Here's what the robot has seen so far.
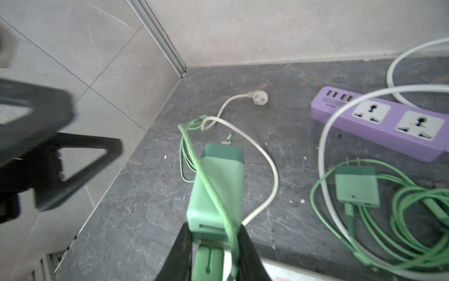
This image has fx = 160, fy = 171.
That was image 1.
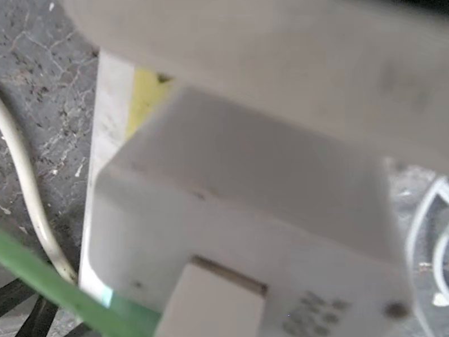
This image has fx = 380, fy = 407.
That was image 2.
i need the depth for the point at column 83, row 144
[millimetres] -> 150 mm
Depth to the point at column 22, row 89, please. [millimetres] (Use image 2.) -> 143 mm
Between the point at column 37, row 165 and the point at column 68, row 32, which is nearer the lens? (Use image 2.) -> The point at column 68, row 32
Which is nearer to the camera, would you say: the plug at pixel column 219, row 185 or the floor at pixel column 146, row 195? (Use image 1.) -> The plug
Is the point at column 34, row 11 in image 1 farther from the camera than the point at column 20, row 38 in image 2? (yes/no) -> Yes
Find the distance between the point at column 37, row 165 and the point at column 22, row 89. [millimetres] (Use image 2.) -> 33 mm
